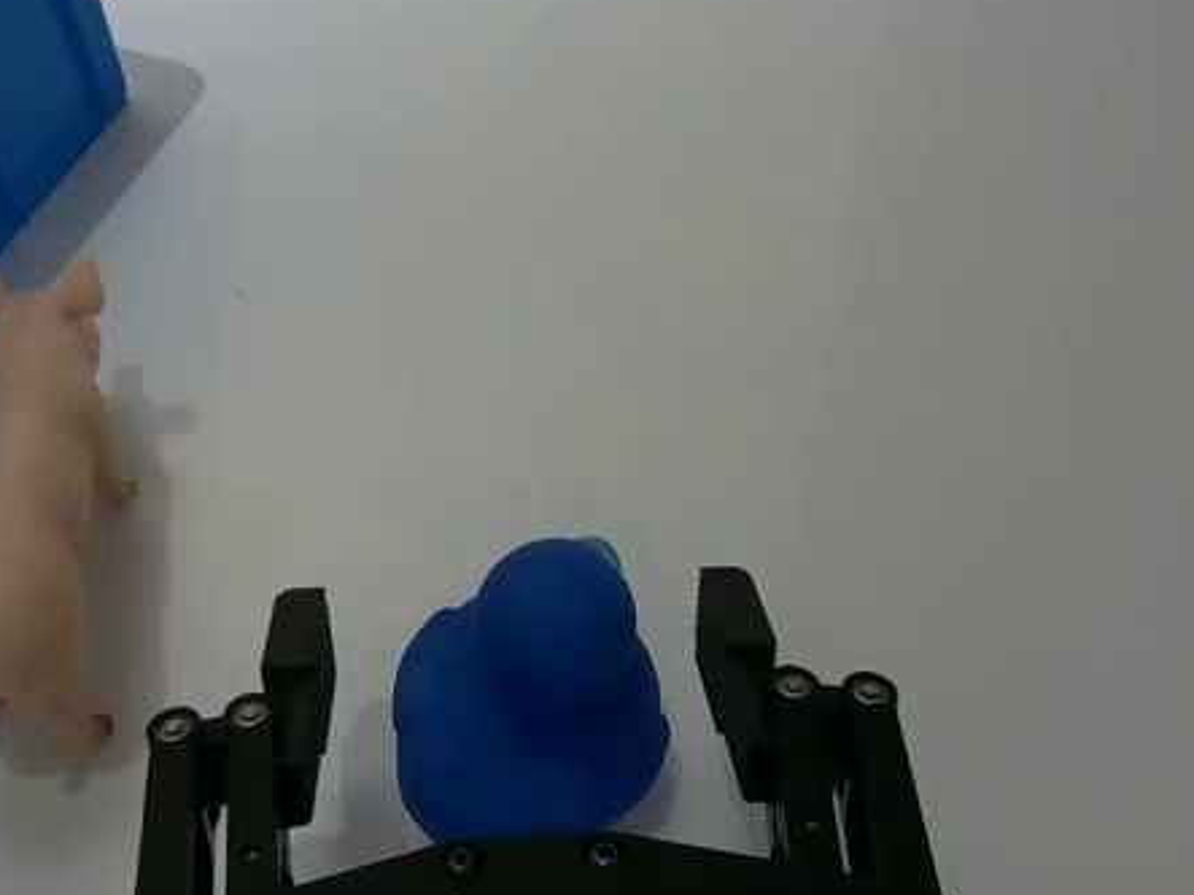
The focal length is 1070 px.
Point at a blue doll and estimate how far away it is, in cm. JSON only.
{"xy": [535, 707], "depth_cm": 16.1}
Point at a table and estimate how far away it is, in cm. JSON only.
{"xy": [920, 187], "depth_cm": 28.5}
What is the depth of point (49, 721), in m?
0.181
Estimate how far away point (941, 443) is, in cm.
23.2
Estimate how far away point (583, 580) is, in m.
0.158
